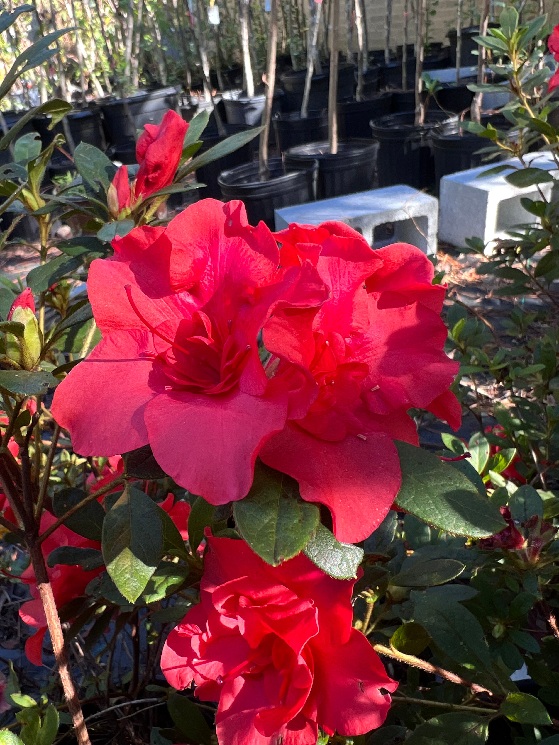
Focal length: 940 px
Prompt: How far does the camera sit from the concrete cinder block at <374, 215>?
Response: About 221.1 cm.

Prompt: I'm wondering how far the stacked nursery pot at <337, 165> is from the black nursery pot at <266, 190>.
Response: It comes to 34.6 cm.

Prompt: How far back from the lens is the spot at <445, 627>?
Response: Roughly 89.6 cm.

